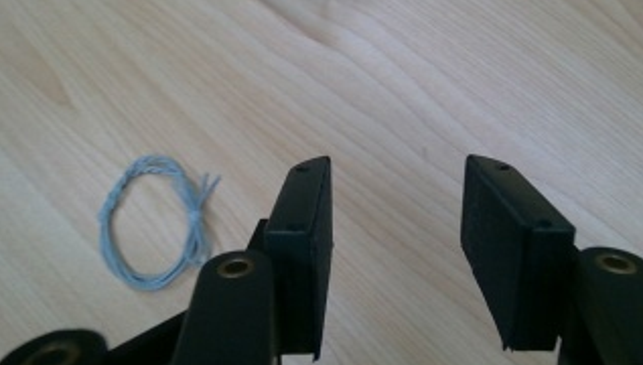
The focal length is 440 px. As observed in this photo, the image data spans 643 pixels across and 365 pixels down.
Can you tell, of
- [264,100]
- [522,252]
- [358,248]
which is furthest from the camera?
[264,100]

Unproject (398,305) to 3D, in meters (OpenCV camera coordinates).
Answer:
(0.035, 0.055, 0.199)

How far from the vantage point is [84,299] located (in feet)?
0.710

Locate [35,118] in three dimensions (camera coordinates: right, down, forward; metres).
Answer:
(-0.147, -0.033, 0.238)

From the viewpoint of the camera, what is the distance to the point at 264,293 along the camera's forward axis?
6.5cm

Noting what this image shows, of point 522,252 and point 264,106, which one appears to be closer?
point 522,252

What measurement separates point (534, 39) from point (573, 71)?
0.026 meters

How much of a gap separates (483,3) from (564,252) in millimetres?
193

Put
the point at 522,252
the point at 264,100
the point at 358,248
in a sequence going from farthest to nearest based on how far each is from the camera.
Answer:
the point at 264,100
the point at 358,248
the point at 522,252

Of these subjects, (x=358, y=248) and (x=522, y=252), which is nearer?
(x=522, y=252)

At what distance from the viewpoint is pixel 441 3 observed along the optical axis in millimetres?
226

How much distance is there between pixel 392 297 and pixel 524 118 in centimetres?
10.8

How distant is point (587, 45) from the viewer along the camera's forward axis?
0.697ft

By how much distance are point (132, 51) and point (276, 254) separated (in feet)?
0.675

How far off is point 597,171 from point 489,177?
0.148 meters

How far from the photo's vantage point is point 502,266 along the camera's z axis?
0.261 feet

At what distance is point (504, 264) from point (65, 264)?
0.211 m

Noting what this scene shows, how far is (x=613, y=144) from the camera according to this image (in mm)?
201

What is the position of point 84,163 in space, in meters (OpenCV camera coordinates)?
(-0.118, -0.010, 0.230)

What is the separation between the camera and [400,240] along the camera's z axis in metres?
0.205

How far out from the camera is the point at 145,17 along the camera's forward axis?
0.799 ft

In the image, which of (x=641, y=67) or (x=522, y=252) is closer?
(x=522, y=252)

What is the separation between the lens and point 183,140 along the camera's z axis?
227 mm
